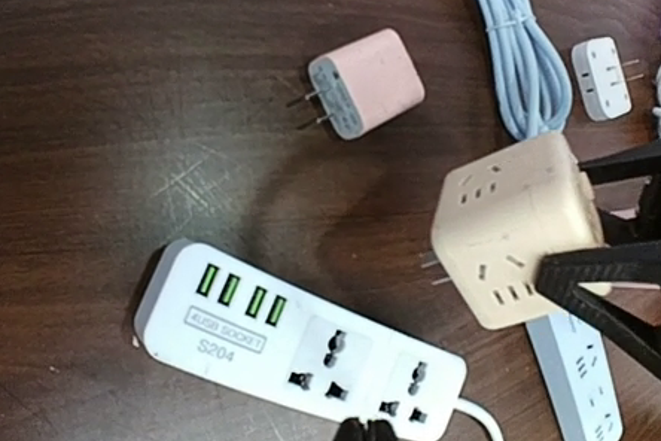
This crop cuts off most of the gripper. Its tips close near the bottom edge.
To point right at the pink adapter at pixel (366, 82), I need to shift 0 mm to the left and 33 mm up.
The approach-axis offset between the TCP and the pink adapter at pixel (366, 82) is 167 mm.
